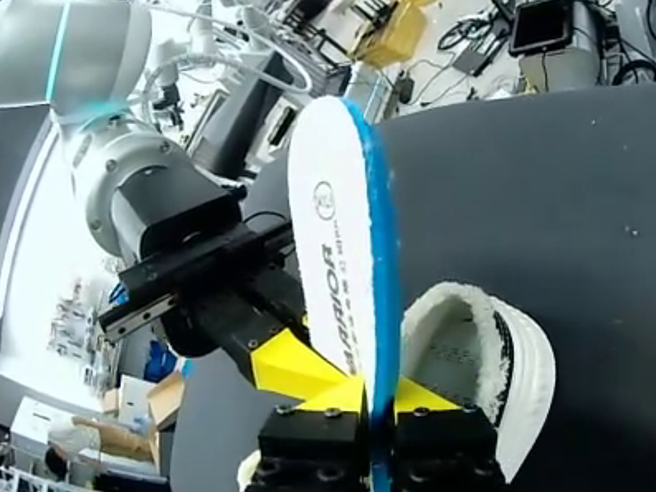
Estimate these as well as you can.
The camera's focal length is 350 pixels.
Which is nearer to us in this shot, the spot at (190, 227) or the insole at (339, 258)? The insole at (339, 258)
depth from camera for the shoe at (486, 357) 11.8 centimeters
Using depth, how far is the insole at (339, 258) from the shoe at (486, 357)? 6.9 centimeters
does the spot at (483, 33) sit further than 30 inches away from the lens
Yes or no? Yes
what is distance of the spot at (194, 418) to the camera 49.9 centimeters
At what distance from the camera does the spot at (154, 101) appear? 121.7 centimeters
